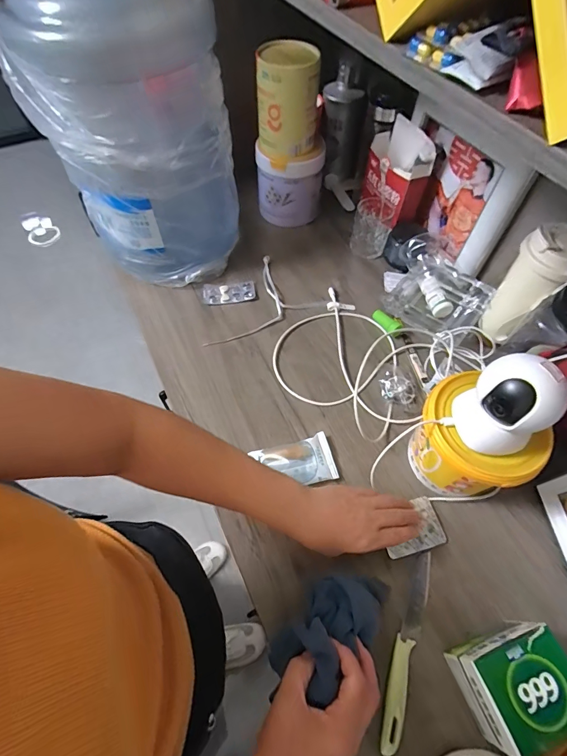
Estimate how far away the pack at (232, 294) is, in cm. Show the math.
Edge pixels: (202, 295), (256, 291)
Real size ≈ 9.8 cm
Size in pixels = √((256 − 202)² + (295 − 291)²) = 54 px
Focal length ≈ 380 px
Distance = focal length × real size / size in pixels = 380 × 9.8 / 54 = 69.0 cm
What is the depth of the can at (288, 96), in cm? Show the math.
Edge pixels: (280, 39), (280, 168)
Real size ≈ 21.8 cm
Size in pixels = 168 − 39 = 129 px
Distance = focal length × real size / size in pixels = 380 × 21.8 / 129 = 64.2 cm
